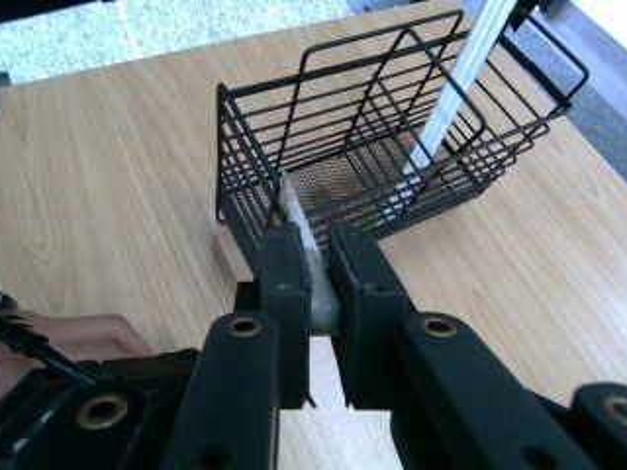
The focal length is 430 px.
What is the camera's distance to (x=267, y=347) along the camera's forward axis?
0.213 ft

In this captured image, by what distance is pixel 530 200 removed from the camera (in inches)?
15.70

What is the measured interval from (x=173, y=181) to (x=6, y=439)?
0.750 feet

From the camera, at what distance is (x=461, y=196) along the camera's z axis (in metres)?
0.359

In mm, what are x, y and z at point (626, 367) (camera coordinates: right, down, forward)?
(231, 98, 337)

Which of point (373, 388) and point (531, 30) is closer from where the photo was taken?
point (373, 388)

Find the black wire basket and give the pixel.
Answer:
(330, 147)

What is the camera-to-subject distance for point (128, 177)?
33.6 cm

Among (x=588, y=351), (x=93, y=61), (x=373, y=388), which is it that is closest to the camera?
(x=373, y=388)

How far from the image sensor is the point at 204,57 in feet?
1.357

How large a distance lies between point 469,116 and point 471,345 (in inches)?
16.30

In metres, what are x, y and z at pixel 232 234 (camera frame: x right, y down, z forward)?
(-0.062, -0.001, 0.317)

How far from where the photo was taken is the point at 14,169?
31.9cm

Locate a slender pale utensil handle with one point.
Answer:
(320,286)

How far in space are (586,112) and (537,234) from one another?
1.340 metres

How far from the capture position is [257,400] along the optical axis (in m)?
0.055

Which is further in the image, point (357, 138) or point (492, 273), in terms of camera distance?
point (357, 138)

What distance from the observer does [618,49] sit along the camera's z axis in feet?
4.963

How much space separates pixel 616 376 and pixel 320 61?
1.218ft
